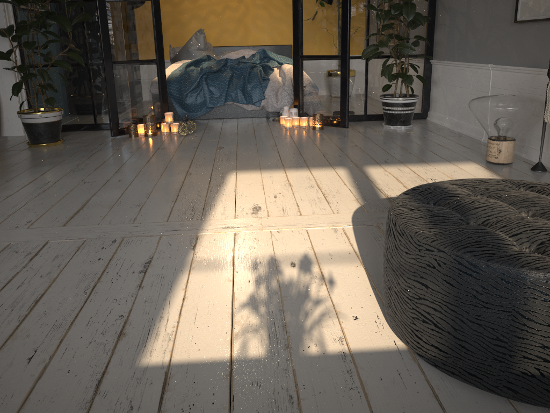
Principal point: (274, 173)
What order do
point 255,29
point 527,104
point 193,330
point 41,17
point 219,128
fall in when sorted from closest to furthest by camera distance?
1. point 193,330
2. point 527,104
3. point 41,17
4. point 219,128
5. point 255,29

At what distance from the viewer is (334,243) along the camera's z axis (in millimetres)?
1926

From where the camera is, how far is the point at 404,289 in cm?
119

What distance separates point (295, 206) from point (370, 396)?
52.8 inches

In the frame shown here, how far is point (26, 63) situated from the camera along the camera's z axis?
4510mm

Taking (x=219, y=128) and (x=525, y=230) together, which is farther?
(x=219, y=128)

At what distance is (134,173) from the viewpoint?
306 centimetres

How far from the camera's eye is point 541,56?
3.04 meters

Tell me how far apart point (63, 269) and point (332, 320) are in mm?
1020

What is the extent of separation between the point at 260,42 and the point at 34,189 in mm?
5005

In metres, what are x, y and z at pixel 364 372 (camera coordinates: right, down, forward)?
(0.22, 0.49, 1.17)

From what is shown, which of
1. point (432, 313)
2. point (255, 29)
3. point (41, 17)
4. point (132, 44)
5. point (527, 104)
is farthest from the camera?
point (255, 29)

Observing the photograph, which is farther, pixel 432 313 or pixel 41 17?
pixel 41 17

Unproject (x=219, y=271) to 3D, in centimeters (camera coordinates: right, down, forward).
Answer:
(-20, 35, 171)

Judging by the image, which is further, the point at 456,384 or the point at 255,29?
the point at 255,29

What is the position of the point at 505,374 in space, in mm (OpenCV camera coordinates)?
(497, 430, 1023)

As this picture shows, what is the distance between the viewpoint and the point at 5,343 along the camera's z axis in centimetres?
132

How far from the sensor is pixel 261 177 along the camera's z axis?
9.55ft

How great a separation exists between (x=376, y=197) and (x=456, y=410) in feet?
4.93

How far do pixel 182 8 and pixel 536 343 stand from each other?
6872mm

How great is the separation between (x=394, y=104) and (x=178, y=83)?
2272 mm

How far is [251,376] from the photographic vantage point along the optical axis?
3.83 feet

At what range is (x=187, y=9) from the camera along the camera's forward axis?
22.9 ft
